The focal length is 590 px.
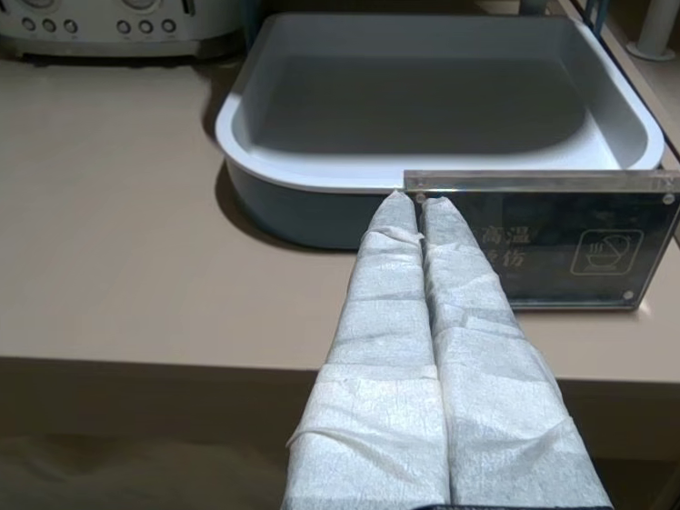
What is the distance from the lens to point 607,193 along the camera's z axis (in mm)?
286

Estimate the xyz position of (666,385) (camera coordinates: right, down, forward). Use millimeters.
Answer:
(169, 67, 298)

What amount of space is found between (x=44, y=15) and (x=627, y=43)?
0.596 m

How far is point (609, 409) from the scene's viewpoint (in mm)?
314

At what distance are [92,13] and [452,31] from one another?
35.0cm

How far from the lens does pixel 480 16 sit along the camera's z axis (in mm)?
564

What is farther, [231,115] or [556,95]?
[556,95]

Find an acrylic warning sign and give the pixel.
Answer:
(564, 245)

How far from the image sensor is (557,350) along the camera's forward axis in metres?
0.315

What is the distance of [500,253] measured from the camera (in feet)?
1.024

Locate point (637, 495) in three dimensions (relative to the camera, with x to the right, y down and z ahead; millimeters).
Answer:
(194, 156, 377)

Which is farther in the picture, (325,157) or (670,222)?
(325,157)

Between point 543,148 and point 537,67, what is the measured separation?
0.151m

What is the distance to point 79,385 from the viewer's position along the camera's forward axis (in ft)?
1.113

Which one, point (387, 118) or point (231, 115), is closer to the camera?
point (231, 115)

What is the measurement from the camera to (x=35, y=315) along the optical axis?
350 millimetres

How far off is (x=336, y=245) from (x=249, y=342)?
0.088m

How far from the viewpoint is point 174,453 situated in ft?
1.366
